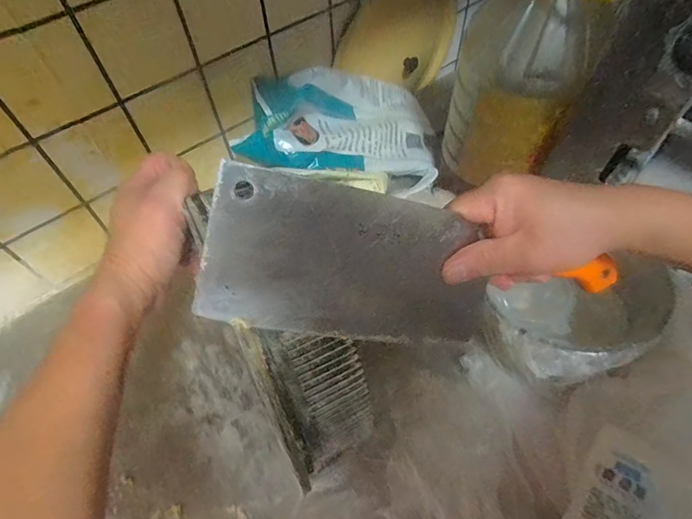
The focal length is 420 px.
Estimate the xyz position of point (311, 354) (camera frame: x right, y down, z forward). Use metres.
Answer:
(-0.023, 0.062, 0.274)

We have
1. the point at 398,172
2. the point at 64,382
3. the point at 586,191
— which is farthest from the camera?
the point at 398,172

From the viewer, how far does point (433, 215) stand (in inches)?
10.32

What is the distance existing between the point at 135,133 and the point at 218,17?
167 millimetres

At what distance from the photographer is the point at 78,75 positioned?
1.418 ft

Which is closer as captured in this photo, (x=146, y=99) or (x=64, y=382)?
(x=64, y=382)

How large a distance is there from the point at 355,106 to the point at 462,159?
0.183 metres

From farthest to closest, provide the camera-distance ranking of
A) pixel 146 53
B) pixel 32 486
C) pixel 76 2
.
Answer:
pixel 146 53, pixel 76 2, pixel 32 486

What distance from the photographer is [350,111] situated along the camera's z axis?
2.017 feet

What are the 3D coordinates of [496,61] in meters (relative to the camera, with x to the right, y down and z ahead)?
(0.152, -0.200, 0.425)

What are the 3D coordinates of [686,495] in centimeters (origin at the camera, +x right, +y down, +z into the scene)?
(28.7, 19.9, 35.6)

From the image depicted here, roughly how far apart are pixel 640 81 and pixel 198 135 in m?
0.501

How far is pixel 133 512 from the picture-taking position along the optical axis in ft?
1.407

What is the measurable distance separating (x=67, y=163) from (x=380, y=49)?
1.500ft

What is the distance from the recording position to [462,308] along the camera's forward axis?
0.295 meters

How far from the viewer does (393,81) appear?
0.688 metres

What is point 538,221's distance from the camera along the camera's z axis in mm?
250

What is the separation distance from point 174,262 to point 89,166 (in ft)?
1.016

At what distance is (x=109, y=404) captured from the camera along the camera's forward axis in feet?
0.739

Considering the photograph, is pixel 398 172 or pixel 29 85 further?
pixel 398 172

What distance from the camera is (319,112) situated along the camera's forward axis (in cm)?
58.7

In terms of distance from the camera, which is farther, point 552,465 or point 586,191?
point 552,465

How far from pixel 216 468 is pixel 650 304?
480 millimetres
